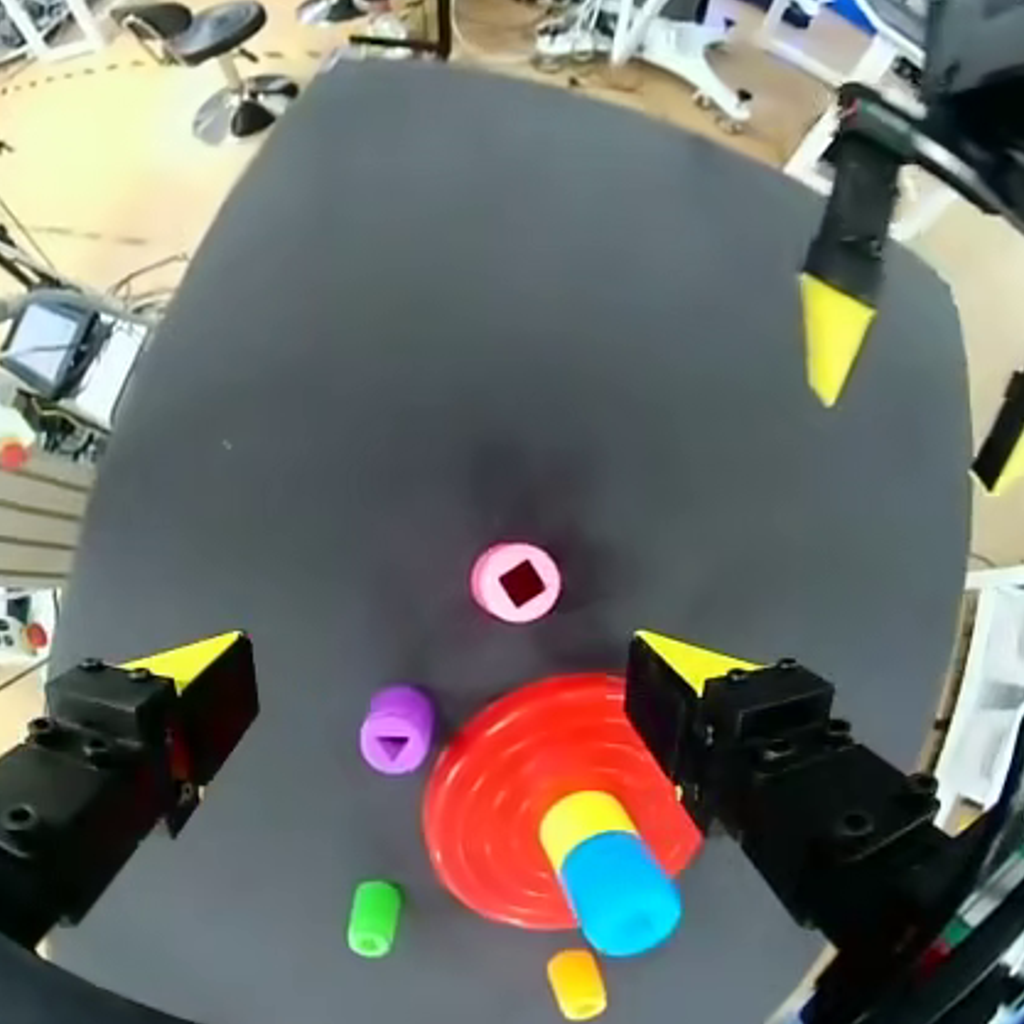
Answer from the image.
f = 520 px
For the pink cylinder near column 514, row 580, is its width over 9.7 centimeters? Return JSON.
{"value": false}
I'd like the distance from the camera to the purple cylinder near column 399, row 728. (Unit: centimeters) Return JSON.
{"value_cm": 20.8}
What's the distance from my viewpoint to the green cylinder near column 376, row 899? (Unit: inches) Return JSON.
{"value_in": 8.8}
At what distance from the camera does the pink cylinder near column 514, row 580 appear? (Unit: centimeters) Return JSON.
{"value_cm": 22.7}
